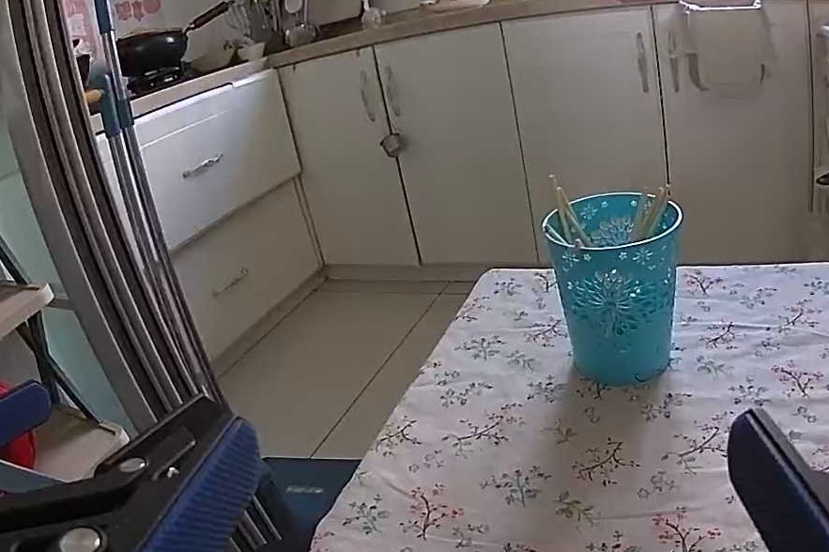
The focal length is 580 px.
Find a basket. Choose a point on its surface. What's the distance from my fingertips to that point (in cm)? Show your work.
Where the fingertips would meet: pixel (501, 418), depth ~ 12.9 cm
Basket: pixel (617, 288), depth ~ 49.5 cm
Ahead = object depth - fingertip depth = 49.5 - 12.9 = 36.6 cm
Right of the fingertips ~ 10.4 cm
Down from the fingertips ~ -1.1 cm
Total distance = sqrt(ahead**2 + right**2 + down**2) = sqrt(36.6**2 + 10.4**2 + (-1.1)**2) = 38.1 cm
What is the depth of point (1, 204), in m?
0.443
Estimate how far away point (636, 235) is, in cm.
55.4
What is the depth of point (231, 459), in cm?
9.7
